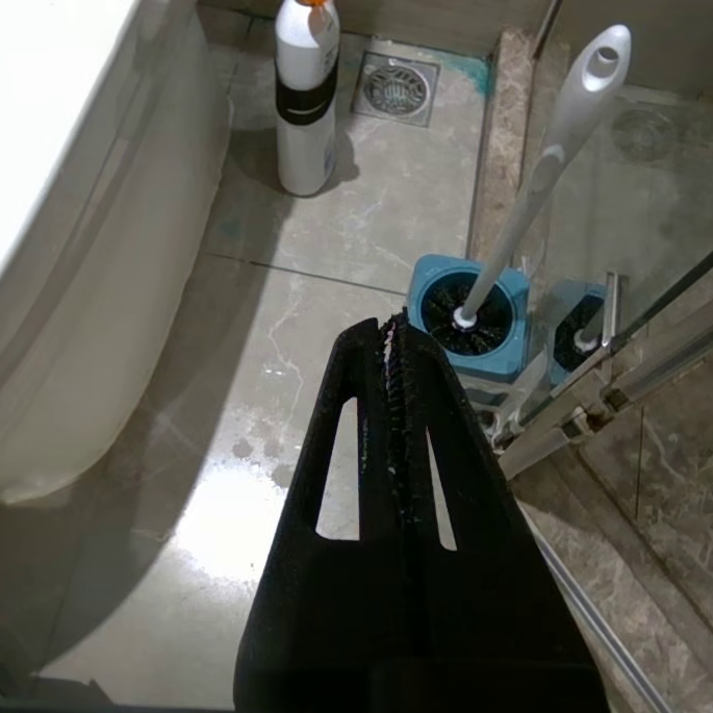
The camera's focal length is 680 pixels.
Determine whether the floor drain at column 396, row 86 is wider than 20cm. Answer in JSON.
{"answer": false}
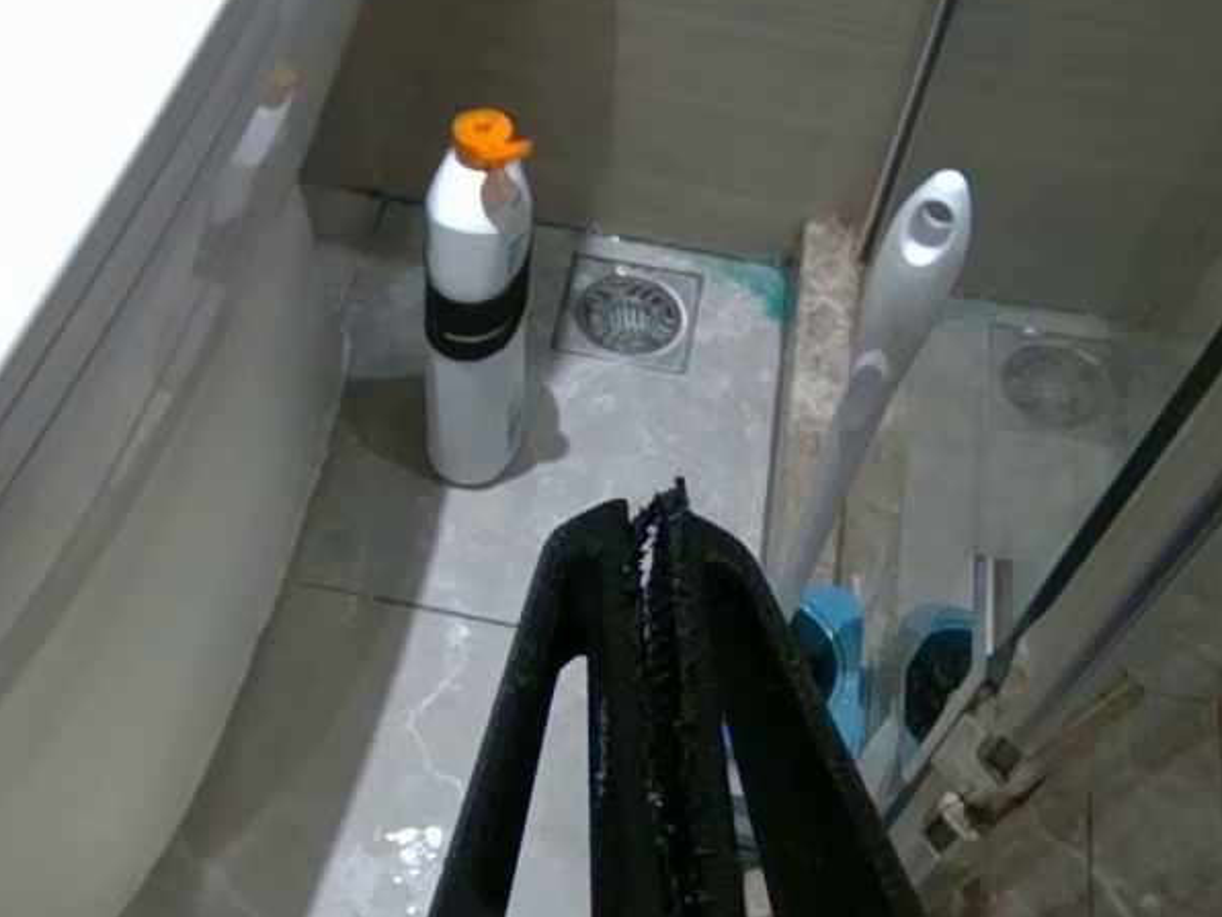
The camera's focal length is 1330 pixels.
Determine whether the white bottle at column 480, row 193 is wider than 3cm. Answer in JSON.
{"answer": true}
